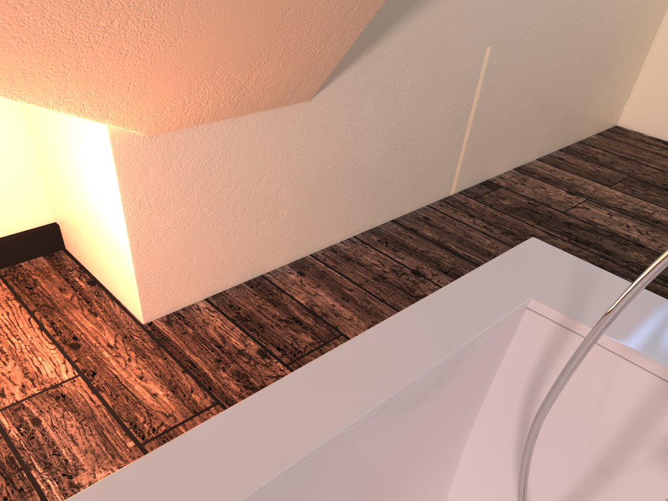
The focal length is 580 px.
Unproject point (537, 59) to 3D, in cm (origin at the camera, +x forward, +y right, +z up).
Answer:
(237, 83, 88)

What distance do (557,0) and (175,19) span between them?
5.91 feet

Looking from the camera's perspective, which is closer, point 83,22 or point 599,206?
point 83,22

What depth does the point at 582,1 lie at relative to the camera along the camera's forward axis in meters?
2.38

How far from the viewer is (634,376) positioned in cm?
67

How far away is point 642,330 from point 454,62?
1534mm

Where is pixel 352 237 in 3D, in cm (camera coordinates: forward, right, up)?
(212, 7, 13)

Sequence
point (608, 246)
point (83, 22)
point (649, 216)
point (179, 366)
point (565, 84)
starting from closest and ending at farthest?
1. point (83, 22)
2. point (179, 366)
3. point (608, 246)
4. point (649, 216)
5. point (565, 84)

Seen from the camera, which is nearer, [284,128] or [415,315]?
[415,315]

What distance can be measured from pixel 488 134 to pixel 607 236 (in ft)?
2.06

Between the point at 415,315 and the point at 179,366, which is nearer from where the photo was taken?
the point at 415,315

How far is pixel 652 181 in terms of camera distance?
2.75 metres

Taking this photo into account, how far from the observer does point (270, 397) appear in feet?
1.86

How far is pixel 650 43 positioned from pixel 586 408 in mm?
3077

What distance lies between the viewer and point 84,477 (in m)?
1.25

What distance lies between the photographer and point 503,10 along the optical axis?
2.05 metres

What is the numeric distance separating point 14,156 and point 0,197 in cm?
13

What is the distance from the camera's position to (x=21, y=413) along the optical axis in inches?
53.9

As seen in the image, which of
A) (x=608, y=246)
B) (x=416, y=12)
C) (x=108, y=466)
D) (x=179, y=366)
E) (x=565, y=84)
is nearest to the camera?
(x=108, y=466)

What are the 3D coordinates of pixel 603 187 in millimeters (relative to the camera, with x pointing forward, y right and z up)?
(2651, 1234, 395)

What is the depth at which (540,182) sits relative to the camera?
2.65 m

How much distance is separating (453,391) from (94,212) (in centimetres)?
120

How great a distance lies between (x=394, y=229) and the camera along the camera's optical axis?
2.20 meters
